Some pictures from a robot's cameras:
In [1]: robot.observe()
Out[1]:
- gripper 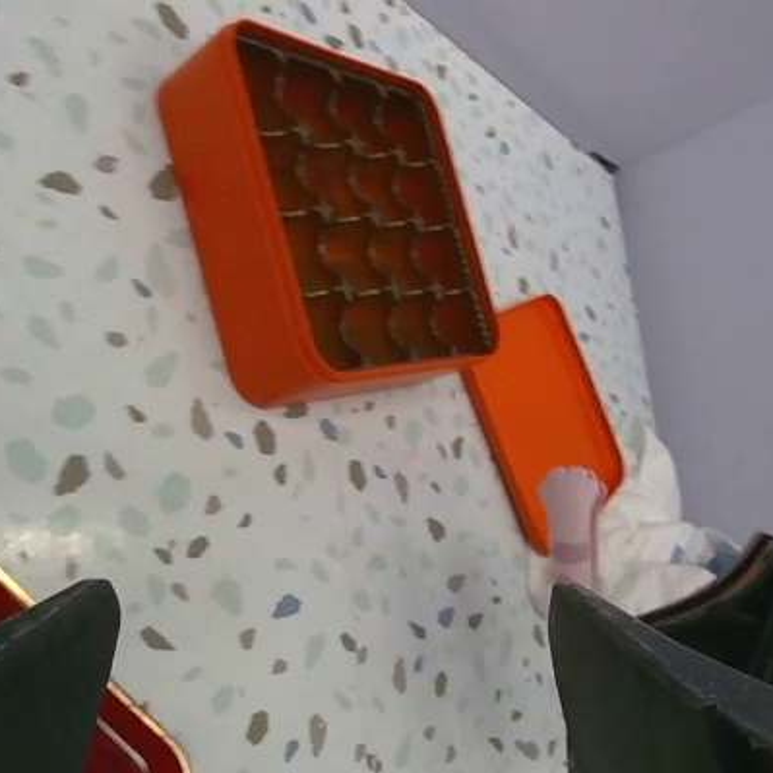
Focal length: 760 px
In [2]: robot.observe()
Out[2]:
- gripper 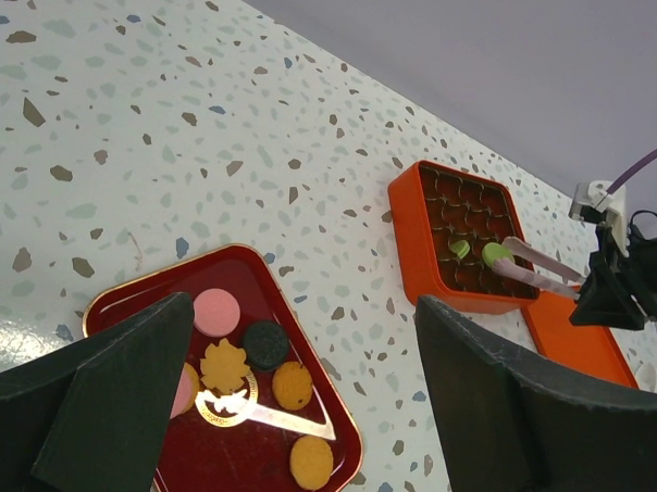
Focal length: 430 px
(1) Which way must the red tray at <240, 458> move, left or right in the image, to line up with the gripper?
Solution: right
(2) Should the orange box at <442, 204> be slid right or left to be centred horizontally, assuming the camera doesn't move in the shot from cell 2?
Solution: left
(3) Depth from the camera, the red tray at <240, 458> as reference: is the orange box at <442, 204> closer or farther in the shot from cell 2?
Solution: farther
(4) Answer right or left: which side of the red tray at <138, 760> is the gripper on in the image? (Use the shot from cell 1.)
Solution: right
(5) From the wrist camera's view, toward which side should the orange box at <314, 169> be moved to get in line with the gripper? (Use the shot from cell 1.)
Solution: right
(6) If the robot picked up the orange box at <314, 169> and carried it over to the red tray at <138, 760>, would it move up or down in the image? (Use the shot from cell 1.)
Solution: down
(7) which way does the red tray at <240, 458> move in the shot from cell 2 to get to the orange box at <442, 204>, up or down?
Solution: up
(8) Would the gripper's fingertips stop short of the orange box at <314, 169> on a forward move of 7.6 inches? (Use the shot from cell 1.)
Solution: Yes
